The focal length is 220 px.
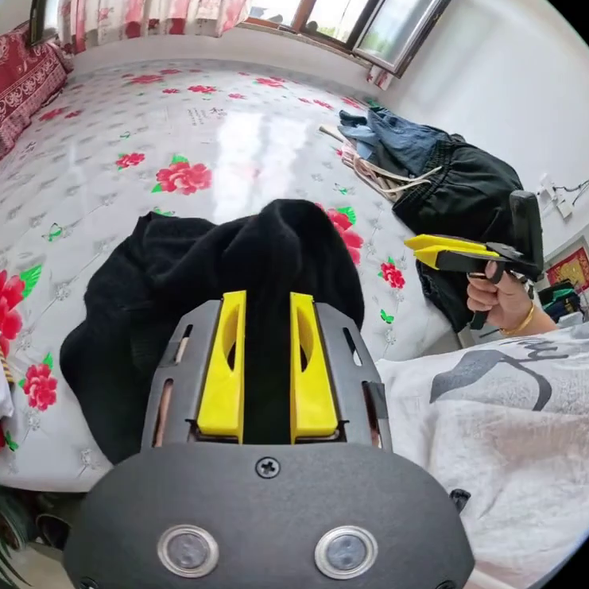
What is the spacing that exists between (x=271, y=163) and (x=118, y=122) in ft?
1.81

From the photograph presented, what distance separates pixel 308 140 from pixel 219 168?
1.331 ft

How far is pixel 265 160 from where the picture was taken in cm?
54.0

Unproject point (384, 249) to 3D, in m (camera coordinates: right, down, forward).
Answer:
(0.227, -0.111, 0.534)

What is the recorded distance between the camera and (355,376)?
0.08 metres

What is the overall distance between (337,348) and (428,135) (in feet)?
2.99

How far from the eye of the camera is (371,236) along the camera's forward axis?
0.54 metres

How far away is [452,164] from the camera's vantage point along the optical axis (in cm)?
53.4

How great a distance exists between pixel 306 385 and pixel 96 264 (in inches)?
15.72

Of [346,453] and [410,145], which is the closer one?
[346,453]

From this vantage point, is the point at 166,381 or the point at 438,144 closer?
the point at 166,381

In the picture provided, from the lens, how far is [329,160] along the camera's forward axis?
65.8 centimetres

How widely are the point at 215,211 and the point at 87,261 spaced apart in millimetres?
260

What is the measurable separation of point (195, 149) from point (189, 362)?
2.012 feet

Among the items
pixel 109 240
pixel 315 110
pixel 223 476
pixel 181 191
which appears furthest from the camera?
pixel 315 110

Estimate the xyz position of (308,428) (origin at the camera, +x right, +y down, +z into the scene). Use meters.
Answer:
(0.005, 0.041, 0.061)

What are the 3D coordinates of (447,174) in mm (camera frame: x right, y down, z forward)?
(484, -366, 545)

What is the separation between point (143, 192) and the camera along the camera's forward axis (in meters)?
0.37

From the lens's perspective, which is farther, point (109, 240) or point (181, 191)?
point (181, 191)

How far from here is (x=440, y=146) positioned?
0.56 metres

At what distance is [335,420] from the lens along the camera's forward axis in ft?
0.21

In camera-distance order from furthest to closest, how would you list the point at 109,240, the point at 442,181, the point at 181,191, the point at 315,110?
the point at 315,110 > the point at 442,181 > the point at 181,191 > the point at 109,240

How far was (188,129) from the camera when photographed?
512mm
